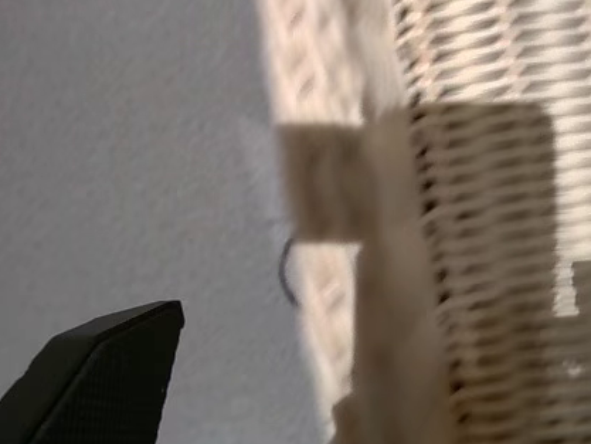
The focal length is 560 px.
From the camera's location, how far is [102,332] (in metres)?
0.089

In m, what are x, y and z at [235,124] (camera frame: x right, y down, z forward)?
(-0.057, -0.095, 0.565)

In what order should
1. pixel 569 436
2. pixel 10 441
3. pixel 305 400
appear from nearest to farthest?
pixel 10 441 < pixel 569 436 < pixel 305 400

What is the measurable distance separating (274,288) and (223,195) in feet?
0.347

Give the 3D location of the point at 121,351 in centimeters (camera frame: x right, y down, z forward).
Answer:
(-2.7, 2.1, 9.0)

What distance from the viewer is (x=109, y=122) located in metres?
0.605

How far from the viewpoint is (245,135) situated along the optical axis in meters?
0.561

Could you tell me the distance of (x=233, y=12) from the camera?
1.875ft

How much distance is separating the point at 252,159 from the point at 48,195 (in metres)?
0.232

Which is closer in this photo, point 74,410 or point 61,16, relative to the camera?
point 74,410

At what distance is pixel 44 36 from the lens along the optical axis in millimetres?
633

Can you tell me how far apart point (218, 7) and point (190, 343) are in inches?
13.18

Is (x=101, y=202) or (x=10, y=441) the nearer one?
(x=10, y=441)

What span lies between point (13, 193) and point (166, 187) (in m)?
0.182

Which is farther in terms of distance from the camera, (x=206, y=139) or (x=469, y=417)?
(x=206, y=139)

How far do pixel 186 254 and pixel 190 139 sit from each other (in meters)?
0.115

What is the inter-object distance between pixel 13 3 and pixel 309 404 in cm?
52.8

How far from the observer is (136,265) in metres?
0.589

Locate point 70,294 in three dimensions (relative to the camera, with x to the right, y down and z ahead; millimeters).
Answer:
(-237, 77, 611)

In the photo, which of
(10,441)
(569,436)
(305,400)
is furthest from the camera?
(305,400)

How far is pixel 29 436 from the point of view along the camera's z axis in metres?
0.068

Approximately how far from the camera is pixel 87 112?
2.014 ft

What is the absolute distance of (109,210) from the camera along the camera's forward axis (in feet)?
1.973
